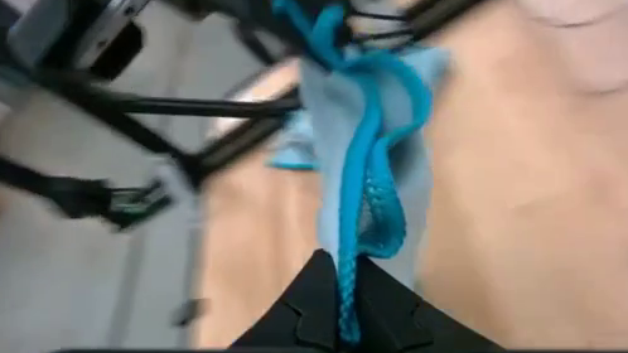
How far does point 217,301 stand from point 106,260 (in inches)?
105.74

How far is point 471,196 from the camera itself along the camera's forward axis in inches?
17.27

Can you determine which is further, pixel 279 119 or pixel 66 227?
pixel 66 227

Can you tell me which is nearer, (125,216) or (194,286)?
(194,286)

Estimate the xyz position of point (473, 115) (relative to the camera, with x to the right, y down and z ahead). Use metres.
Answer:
(0.186, -0.071, 0.489)

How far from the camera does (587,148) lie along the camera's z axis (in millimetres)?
393

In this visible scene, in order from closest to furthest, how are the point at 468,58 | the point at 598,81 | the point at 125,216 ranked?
the point at 598,81 < the point at 468,58 < the point at 125,216

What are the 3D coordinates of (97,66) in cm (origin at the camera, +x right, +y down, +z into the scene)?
(-10.3, -5.2, 18.9)

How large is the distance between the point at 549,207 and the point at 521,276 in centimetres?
7.1

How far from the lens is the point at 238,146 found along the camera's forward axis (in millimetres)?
745

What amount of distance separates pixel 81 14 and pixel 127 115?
534 mm

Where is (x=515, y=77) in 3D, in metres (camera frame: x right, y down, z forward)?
(0.229, -0.113, 0.481)

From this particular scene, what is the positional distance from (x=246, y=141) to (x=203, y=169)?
0.110m

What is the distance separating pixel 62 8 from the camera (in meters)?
0.158

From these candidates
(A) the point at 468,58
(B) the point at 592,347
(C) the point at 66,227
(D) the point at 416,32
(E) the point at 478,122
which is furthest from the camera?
(C) the point at 66,227

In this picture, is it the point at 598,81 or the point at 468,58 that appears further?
the point at 468,58

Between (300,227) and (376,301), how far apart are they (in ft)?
1.634

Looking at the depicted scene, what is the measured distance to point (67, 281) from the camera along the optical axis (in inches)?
120.93

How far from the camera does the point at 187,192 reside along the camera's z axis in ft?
2.385

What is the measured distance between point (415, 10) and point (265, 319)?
0.638 meters

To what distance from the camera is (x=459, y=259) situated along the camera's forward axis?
16.16 inches

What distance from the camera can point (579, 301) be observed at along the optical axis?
1.094 feet

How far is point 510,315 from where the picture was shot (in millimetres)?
357
